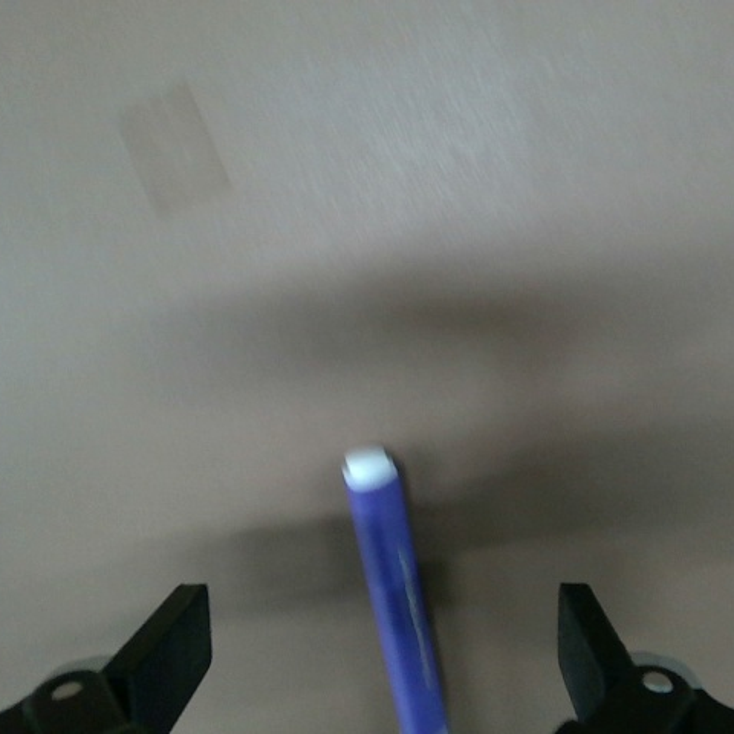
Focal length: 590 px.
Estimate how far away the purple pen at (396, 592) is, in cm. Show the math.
Real size ≈ 1.6 cm
Edges: (370, 598), (421, 588)
Apparent size = sqrt((421 - 370)^2 + (598 - 588)^2) = 52 px
Distance = focal length * real size / apparent size = 590 * 1.6 / 52 = 18.2 cm
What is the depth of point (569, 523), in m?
0.179
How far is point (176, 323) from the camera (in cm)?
17.1
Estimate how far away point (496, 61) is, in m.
0.149
